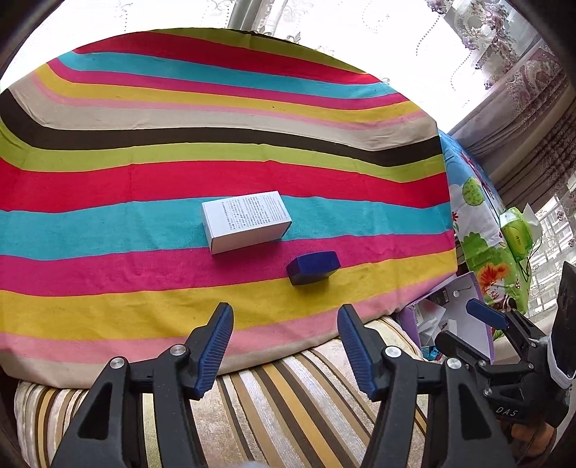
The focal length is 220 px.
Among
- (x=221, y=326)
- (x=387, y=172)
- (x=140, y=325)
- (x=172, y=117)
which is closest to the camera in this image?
(x=221, y=326)

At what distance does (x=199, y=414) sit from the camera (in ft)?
0.41

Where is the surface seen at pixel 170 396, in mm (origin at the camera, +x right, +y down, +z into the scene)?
(-34, 44, 49)

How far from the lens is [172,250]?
205mm

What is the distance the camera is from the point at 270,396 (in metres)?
0.15

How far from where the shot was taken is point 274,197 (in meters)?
0.23

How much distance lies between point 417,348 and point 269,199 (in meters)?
0.24

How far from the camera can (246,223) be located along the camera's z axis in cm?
20.6

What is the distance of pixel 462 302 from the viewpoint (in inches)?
16.10

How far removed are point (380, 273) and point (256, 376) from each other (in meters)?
0.20

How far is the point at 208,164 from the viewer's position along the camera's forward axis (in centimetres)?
27.2

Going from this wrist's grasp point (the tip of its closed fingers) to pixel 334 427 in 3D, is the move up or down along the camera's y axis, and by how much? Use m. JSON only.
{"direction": "down", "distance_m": 0.095}

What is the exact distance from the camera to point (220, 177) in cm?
26.9

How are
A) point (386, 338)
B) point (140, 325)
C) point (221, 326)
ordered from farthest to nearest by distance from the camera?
point (386, 338) > point (140, 325) > point (221, 326)

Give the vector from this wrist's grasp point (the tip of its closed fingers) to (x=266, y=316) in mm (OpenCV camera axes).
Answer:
(-17, 31, 77)

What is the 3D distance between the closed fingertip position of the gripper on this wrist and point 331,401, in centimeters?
9.2

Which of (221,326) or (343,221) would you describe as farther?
(343,221)

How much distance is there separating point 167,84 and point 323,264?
1.482ft

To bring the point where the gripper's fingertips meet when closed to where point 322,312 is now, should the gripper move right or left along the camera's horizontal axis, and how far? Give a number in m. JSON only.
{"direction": "right", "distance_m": 0.041}

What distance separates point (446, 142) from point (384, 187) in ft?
1.34

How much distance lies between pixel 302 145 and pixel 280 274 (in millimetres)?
248

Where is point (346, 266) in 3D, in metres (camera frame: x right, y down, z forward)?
(0.077, 0.022, 0.267)

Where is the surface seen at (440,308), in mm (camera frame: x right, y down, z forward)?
(319, 121, 359)

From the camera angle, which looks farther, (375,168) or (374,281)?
(375,168)

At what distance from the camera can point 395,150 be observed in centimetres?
43.2

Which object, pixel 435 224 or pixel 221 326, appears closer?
pixel 221 326

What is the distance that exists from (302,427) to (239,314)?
0.384 feet
